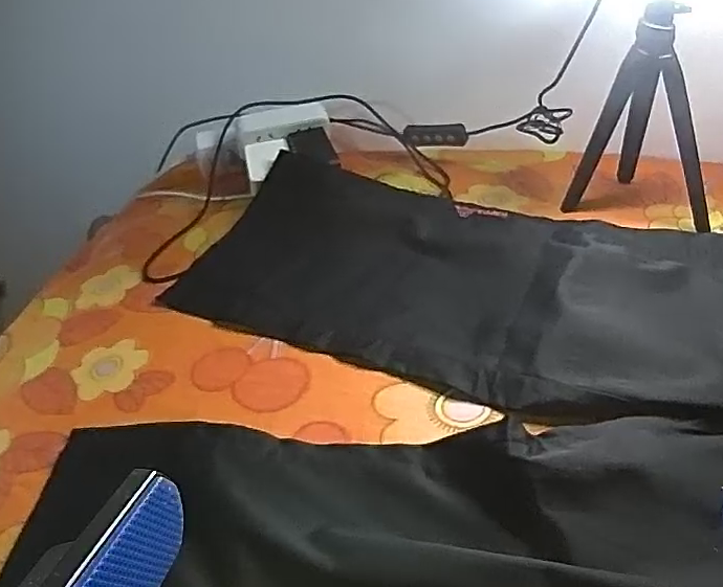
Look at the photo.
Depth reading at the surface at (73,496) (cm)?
33.0 cm
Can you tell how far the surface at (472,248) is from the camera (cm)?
47.2 cm
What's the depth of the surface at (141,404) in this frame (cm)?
39.6 cm
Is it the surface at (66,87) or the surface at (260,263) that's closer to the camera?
the surface at (260,263)
